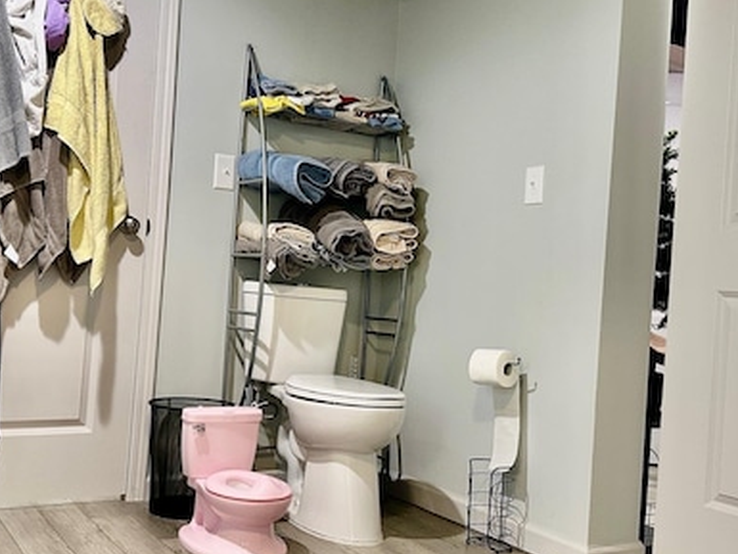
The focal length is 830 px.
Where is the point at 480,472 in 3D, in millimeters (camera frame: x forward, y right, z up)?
(2776, 368, -651)

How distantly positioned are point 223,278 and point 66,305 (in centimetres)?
55

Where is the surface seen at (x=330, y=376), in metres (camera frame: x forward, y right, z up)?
(2.78, -0.13, -0.34)

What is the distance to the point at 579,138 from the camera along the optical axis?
252 centimetres

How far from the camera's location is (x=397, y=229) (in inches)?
116

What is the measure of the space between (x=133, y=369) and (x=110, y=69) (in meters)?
1.00

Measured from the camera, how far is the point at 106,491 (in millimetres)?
2735

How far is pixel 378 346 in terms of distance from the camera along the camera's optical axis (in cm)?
326

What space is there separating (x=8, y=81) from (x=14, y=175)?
276mm

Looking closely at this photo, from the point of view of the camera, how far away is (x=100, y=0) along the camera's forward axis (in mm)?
2568

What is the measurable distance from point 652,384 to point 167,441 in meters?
1.68

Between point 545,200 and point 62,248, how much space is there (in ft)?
4.98

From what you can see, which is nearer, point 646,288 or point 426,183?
point 646,288

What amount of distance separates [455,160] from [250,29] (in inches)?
34.7

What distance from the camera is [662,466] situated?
8.13 feet

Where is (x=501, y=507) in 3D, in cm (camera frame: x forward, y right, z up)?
(264, 42, -73)

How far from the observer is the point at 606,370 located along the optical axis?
95.5 inches

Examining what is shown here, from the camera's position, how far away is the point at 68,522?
2465 mm

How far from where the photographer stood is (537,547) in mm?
2532
